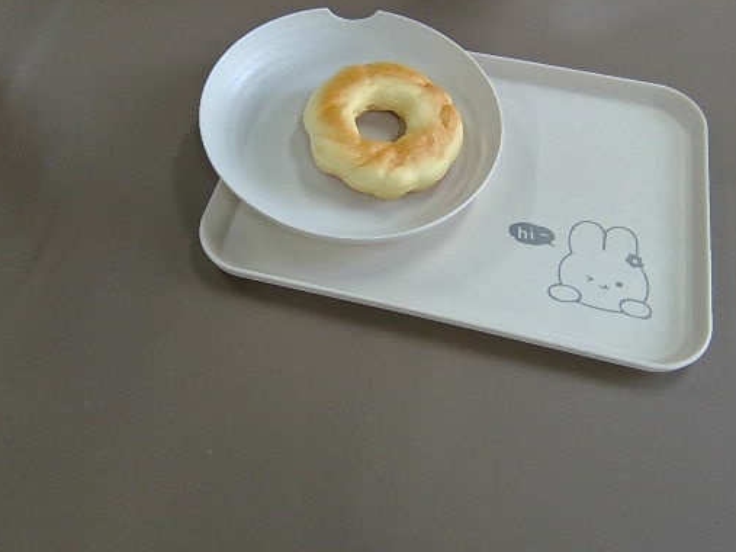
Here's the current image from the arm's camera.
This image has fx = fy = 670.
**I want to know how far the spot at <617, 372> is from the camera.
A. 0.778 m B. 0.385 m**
B

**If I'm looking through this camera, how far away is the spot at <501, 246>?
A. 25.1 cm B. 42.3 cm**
B

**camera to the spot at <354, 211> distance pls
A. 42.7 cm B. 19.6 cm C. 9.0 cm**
A

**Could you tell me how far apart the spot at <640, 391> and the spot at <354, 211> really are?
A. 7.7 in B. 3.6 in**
A

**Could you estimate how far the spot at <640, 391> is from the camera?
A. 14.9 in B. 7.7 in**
A

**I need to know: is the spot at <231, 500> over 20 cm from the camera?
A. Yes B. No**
A

